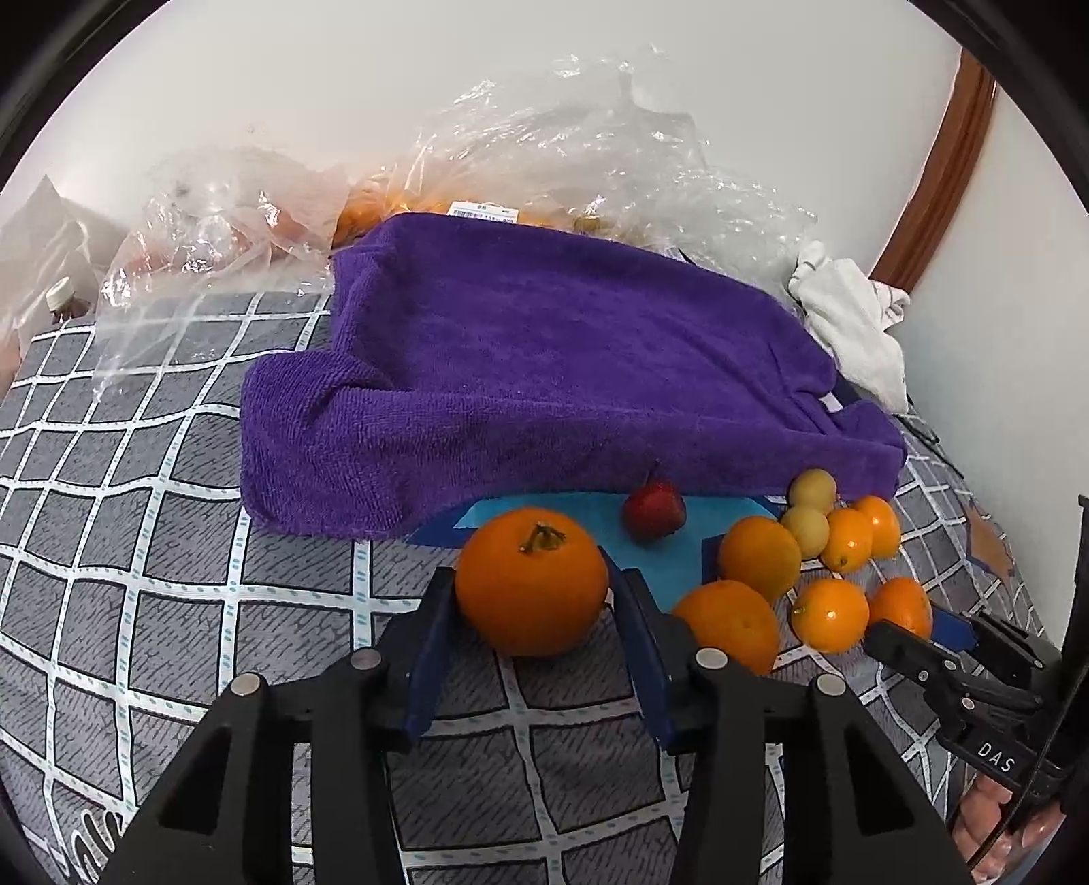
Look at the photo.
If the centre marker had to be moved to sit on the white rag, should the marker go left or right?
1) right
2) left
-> 1
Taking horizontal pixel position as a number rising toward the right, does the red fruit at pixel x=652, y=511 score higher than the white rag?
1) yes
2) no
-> 2
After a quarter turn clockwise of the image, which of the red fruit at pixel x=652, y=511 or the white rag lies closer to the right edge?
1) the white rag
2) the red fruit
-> 1
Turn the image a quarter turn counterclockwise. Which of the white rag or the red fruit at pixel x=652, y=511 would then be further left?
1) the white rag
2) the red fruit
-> 1
